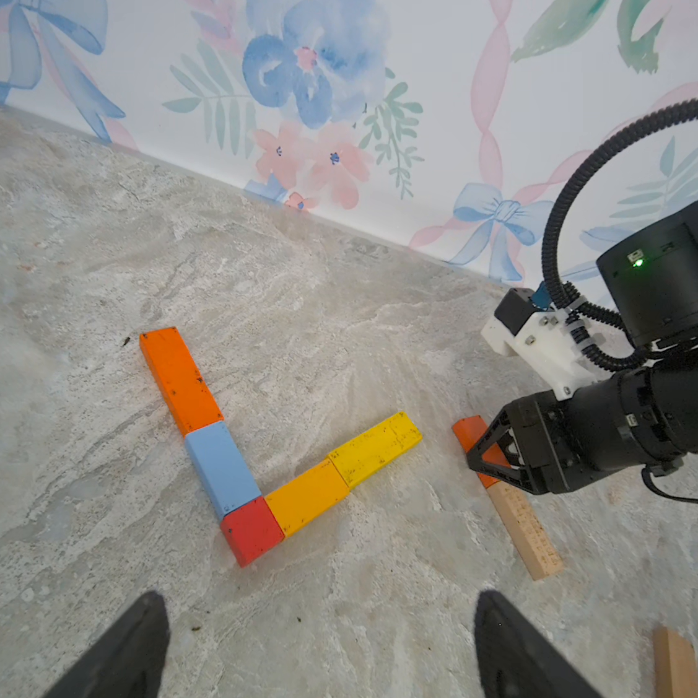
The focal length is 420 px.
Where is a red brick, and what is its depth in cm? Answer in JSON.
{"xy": [252, 531], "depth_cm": 26.6}
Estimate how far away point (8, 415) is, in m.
0.27
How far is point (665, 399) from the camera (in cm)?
24.3
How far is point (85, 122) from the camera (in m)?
0.48
